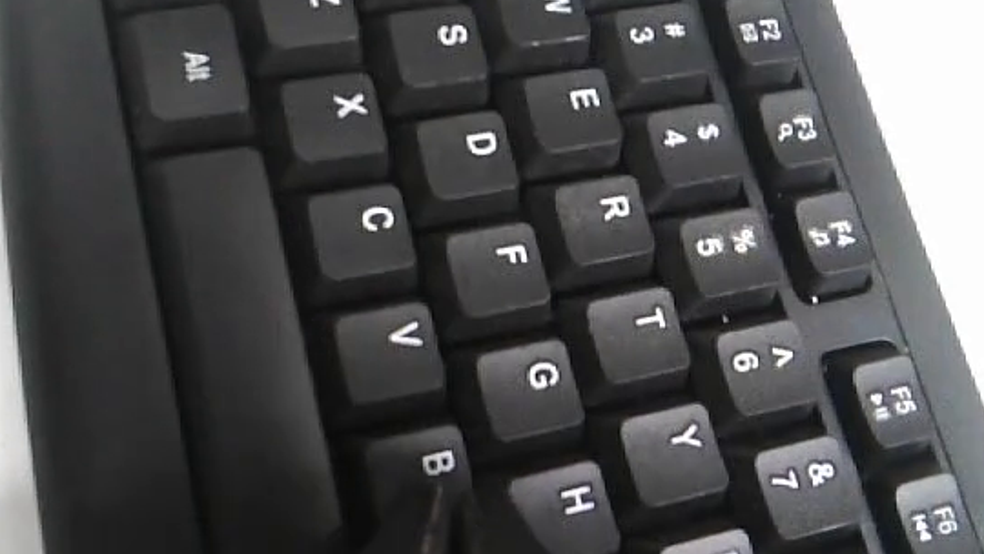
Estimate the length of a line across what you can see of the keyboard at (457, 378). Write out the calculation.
Actual span ≈ 14.8 cm
Edge pixels: (26, 378), (970, 378)
Span in pixels = 970 - 26 = 944 px
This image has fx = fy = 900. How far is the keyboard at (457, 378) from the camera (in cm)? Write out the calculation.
Distance = focal length × actual span / span in pixels = 900 × 14.8 / 944 = 14.1 cm
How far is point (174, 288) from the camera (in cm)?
12.9
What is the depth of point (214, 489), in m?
0.12
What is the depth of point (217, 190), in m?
0.13
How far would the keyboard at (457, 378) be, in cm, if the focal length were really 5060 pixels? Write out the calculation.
Distance = focal length × actual span / span in pixels = 5060 × 14.8 / 944 = 79.3 cm
